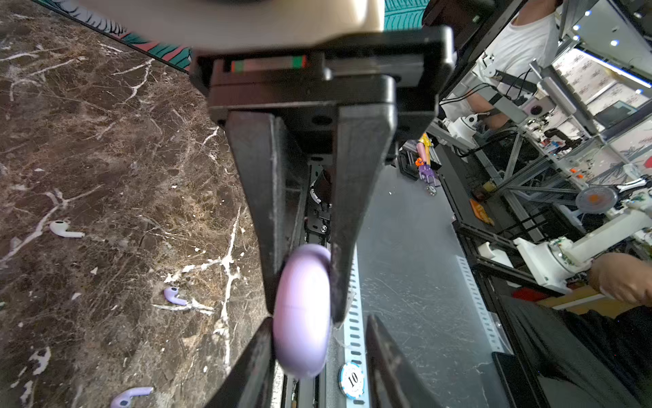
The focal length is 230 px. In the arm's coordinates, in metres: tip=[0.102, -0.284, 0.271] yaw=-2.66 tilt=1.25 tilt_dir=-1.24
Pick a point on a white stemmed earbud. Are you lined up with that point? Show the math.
White stemmed earbud: at (61, 229)
Going straight down, the gripper lands at: (317, 329)
Error right in the image ≈ -0.233 m
Error up in the image ≈ 0.140 m
Image right, in the arm's axes = (cos(yaw), sin(yaw)) = (cos(-2.66), sin(-2.66)) = (-0.886, -0.463)
Image up, in the arm's axes = (-sin(yaw), cos(yaw)) = (0.463, -0.886)
Move = error right × image right + error up × image up = -0.233 × (-0.886, -0.463) + 0.140 × (0.463, -0.886) = (0.271, -0.016) m
New position = tip + move = (0.102, -0.284) + (0.271, -0.016) = (0.373, -0.300) m
Length of the move = √(0.271² + (-0.016)²) = 0.271 m
Lined up (within 0.02 m)? 0.271 ≥ 0.02, so no
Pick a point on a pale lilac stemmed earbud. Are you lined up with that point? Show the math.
Pale lilac stemmed earbud: at (171, 295)
Going straight down, the gripper lands at: (317, 329)
Error right in the image ≈ -0.091 m
Error up in the image ≈ 0.089 m
Image right, in the arm's axes = (cos(yaw), sin(yaw)) = (cos(-2.66), sin(-2.66)) = (-0.886, -0.463)
Image up, in the arm's axes = (-sin(yaw), cos(yaw)) = (0.463, -0.886)
Move = error right × image right + error up × image up = -0.091 × (-0.886, -0.463) + 0.089 × (0.463, -0.886) = (0.122, -0.037) m
New position = tip + move = (0.102, -0.284) + (0.122, -0.037) = (0.224, -0.321) m
Length of the move = √(0.122² + (-0.037)²) = 0.127 m
Lined up (within 0.02 m)? 0.127 ≥ 0.02, so no
